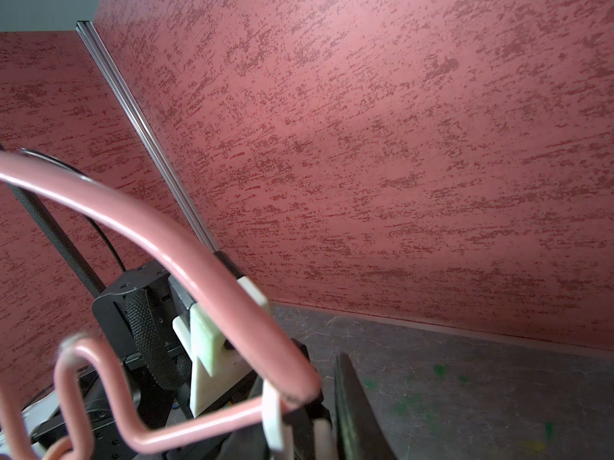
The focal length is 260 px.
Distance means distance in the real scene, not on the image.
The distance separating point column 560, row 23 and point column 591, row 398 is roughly 46 centimeters.
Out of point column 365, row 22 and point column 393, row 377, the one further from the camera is point column 393, row 377.
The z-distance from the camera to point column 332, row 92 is 44 centimeters.
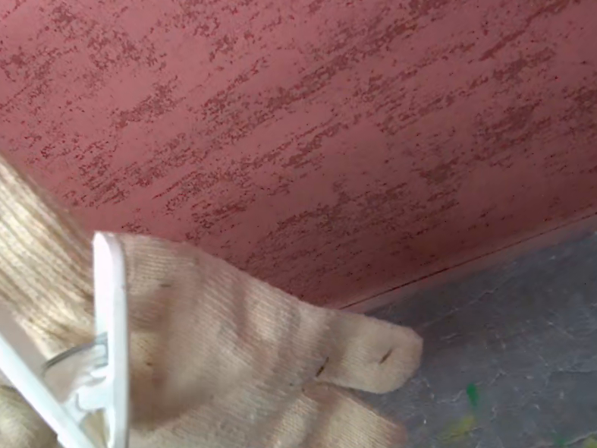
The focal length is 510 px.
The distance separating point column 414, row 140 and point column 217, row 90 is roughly 19 centimeters.
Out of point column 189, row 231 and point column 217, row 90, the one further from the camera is point column 189, row 231.
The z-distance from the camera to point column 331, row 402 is 20 centimeters.
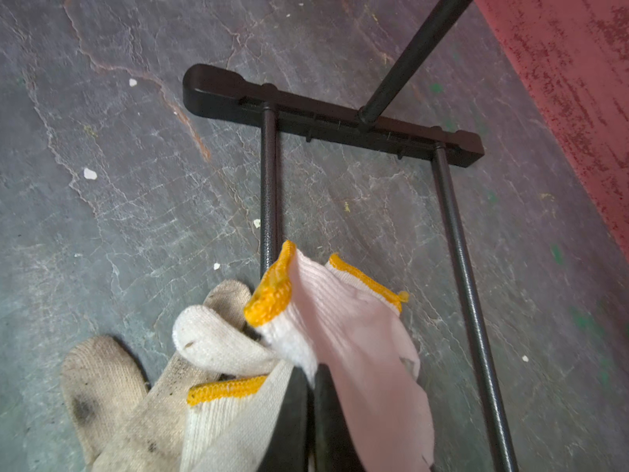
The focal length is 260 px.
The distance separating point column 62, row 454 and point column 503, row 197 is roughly 44 centimeters.
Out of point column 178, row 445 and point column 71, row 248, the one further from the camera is point column 71, row 248.
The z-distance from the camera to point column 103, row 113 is 19 centimeters.
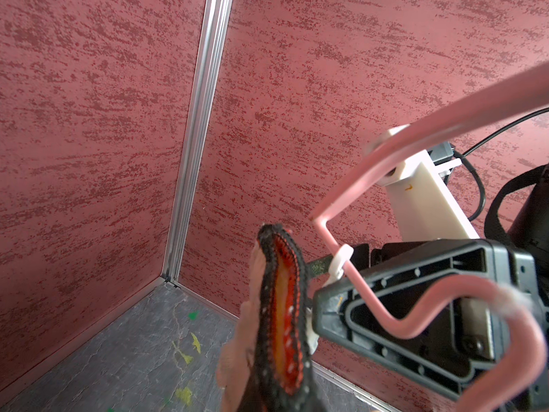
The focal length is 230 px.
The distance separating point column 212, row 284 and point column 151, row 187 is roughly 30 centimeters.
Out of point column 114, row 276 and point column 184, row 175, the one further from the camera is point column 184, row 175.
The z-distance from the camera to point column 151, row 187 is 48 centimeters.
